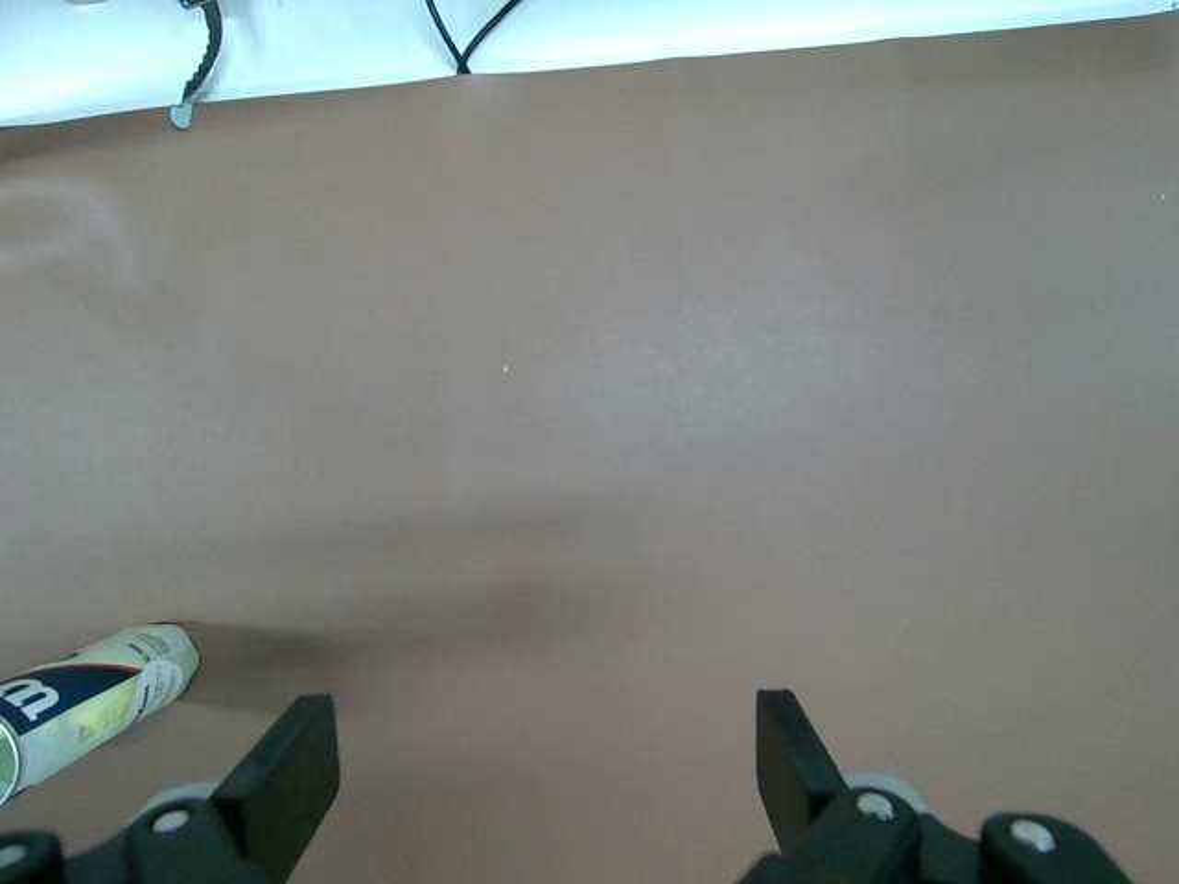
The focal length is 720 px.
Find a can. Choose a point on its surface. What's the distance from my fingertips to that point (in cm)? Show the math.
Where the fingertips would meet: pixel (547, 704), depth ≈ 16.4 cm
Can: pixel (83, 700), depth ≈ 50.2 cm
Ahead = object depth - fingertip depth = 50.2 - 16.4 = 33.8 cm
Right of the fingertips ≈ -35.2 cm
Down from the fingertips ≈ 12.2 cm
Straight-line distance = √(ahead² + right² + down²) = √(33.8² + (-35.2)² + 12.2²) = 50.3 cm
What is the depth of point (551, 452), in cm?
63.8
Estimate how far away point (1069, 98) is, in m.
0.621
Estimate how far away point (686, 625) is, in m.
0.638
